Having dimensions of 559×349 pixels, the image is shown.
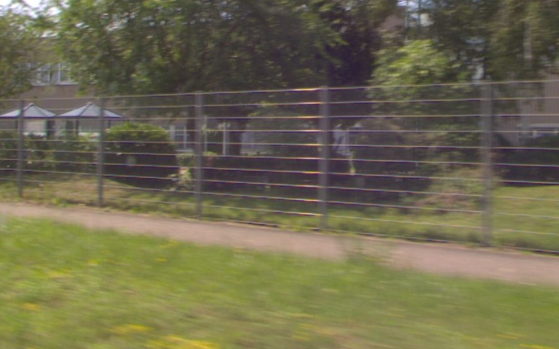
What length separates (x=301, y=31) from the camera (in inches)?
556

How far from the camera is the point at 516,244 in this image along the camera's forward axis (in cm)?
833

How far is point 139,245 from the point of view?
27.1 ft

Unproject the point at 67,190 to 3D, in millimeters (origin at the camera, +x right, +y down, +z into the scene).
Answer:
(-4380, 291, 14560)

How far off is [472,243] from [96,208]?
7342 millimetres

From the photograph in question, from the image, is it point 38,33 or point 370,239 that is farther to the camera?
point 38,33

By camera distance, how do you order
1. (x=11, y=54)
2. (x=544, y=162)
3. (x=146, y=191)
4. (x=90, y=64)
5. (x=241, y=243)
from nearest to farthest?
(x=241, y=243) → (x=544, y=162) → (x=146, y=191) → (x=90, y=64) → (x=11, y=54)

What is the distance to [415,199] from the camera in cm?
1123

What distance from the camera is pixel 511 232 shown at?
898cm

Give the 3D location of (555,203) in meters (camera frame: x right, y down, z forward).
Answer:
(4.19, 0.44, 9.98)

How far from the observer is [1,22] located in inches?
692

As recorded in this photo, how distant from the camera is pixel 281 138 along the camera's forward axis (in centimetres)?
1313

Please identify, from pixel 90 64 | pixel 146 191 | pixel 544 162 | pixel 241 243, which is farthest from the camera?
pixel 90 64

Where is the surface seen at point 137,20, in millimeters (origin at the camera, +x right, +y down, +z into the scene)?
(-2840, -2999, 13707)

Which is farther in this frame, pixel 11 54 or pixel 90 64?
pixel 11 54

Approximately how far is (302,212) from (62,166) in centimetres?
852

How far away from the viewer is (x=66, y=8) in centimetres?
1651

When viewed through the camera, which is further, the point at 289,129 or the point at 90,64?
the point at 90,64

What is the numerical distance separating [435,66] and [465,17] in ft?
4.59

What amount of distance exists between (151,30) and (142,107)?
1569mm

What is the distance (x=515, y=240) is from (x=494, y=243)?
10.9 inches

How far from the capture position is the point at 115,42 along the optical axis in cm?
1491

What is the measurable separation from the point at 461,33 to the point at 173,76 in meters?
6.26
